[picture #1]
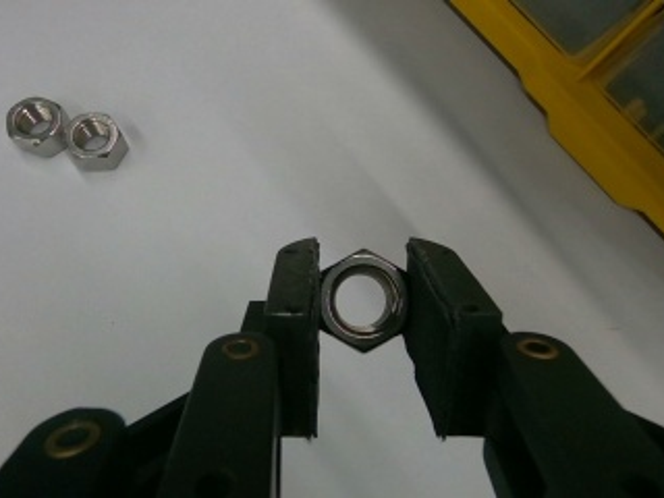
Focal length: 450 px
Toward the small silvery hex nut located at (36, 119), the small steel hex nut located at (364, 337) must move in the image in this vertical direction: up.
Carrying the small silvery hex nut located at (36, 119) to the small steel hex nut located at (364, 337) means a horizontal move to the right in the frame.
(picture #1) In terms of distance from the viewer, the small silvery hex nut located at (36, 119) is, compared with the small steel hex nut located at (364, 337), farther.
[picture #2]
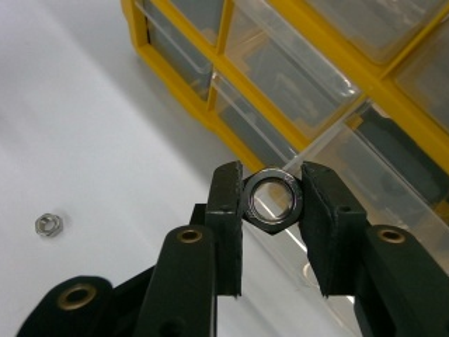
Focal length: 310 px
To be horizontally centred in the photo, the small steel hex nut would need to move right.
